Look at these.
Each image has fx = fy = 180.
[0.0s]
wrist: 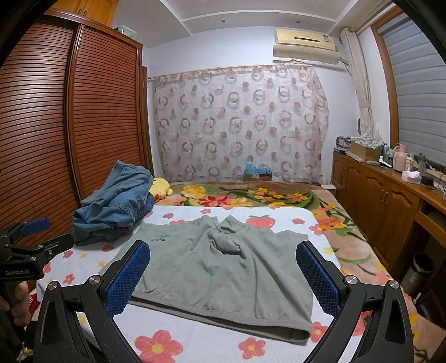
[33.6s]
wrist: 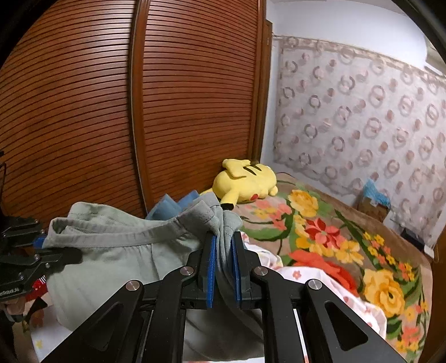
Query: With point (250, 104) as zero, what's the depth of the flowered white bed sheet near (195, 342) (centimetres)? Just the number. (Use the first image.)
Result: -183.4
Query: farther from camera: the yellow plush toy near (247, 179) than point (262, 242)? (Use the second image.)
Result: Yep
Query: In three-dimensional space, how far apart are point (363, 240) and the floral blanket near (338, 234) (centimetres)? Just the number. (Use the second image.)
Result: 17.0
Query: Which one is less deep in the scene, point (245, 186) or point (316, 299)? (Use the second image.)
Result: point (316, 299)
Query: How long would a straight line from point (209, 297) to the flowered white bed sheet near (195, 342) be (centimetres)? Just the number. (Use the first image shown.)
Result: 7.6
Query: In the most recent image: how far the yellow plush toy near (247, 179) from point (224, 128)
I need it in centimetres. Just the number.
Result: 28.6
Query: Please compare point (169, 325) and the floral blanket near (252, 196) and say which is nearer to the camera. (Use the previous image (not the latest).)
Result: point (169, 325)
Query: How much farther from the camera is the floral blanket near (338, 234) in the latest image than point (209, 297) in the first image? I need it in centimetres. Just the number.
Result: 53.3
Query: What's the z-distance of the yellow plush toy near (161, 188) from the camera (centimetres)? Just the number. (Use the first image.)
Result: 128.8
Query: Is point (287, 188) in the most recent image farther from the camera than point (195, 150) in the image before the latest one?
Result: Nope
